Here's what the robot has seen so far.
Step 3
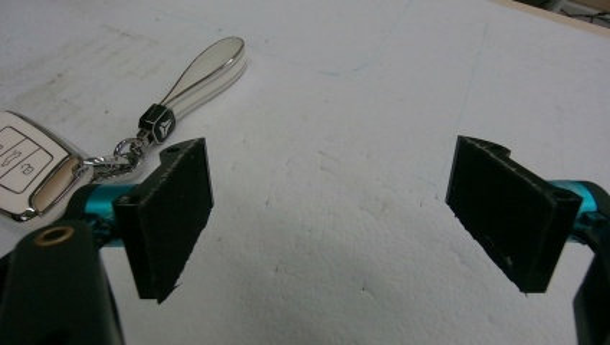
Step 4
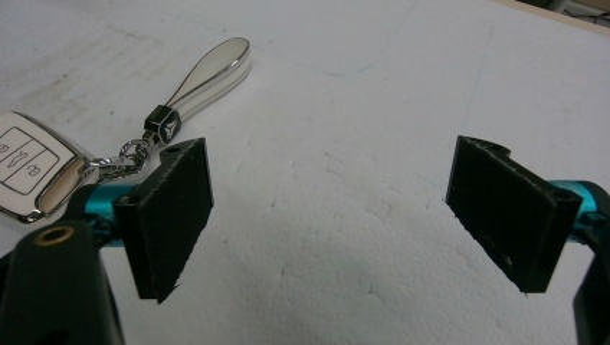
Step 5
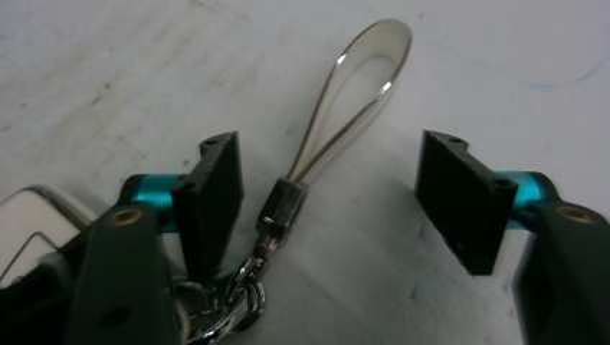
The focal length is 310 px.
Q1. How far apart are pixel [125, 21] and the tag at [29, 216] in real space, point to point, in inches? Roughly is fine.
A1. 4 in

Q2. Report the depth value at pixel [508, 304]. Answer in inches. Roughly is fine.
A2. 4 in

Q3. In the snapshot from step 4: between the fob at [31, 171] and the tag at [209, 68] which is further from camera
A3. the tag

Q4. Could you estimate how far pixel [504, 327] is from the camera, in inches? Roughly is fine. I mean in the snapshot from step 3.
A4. 5 in

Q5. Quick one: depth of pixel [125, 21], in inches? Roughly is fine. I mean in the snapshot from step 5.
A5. 5 in

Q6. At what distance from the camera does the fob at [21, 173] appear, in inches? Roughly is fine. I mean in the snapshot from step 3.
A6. 5 in

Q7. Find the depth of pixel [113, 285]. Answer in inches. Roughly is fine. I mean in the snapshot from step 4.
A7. 5 in

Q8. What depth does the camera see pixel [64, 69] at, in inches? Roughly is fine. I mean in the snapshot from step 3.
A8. 8 in

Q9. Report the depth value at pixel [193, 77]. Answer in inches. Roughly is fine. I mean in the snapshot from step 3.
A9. 7 in

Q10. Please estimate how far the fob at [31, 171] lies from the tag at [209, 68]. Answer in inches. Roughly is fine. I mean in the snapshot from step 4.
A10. 4 in

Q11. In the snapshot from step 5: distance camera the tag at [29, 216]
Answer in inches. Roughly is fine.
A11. 3 in

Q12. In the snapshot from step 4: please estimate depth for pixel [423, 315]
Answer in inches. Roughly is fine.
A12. 5 in

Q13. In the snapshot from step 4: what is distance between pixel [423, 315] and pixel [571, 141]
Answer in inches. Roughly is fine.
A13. 6 in

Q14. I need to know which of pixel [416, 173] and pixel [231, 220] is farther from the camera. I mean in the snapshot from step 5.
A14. pixel [416, 173]

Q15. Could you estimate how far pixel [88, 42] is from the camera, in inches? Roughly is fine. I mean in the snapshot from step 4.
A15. 8 in

